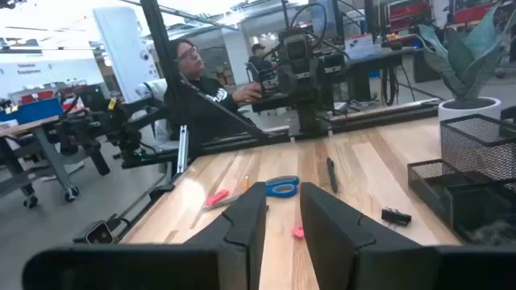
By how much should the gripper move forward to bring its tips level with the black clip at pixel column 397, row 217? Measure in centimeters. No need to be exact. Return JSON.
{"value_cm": 20}
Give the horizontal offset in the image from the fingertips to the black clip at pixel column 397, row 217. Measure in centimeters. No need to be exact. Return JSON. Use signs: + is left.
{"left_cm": -17}
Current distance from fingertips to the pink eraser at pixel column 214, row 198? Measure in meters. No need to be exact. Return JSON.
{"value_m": 0.44}
